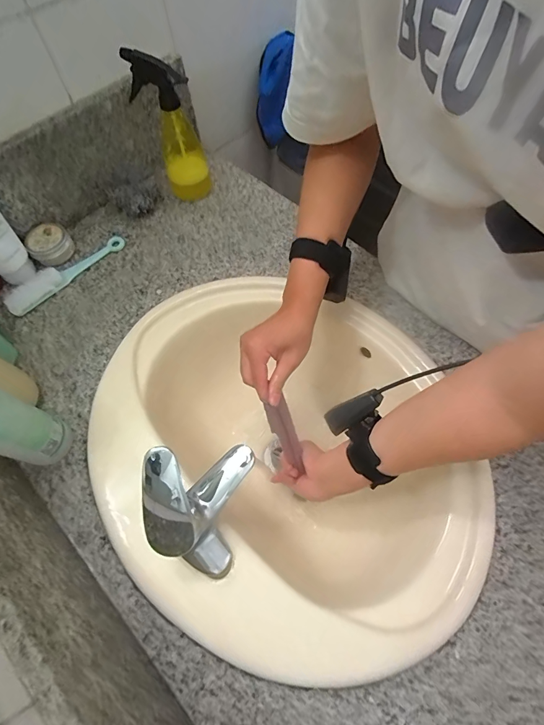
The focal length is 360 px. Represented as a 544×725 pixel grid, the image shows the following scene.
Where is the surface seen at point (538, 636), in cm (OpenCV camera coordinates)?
(27.5, 28.3, 37.3)

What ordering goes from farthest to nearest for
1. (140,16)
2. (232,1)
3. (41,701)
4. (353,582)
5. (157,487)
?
(232,1) > (140,16) > (353,582) > (157,487) > (41,701)

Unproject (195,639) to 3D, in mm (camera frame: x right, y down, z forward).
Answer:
(-81, 293, 382)

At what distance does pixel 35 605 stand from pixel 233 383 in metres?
0.350

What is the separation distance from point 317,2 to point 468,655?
596mm

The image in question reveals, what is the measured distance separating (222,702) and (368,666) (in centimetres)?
14.9

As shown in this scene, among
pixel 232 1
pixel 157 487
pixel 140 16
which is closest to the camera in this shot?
pixel 157 487

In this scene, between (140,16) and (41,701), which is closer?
(41,701)

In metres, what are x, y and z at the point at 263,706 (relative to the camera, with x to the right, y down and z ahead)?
(-0.009, 0.340, 0.357)

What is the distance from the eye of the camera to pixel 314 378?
0.641 meters

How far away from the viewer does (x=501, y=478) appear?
437 mm

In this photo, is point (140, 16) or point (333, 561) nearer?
point (333, 561)

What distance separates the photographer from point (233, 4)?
2.024 ft

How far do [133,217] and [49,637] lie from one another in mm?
591

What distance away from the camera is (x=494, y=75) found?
0.213 meters

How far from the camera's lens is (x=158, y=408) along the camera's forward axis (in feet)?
1.700

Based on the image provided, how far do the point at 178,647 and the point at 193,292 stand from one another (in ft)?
1.476

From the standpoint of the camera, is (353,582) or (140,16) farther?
(140,16)

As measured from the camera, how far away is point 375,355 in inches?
21.19

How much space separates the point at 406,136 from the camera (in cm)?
29.9

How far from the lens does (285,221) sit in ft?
2.070

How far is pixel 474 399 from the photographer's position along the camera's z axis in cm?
30.6

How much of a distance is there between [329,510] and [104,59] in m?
0.834
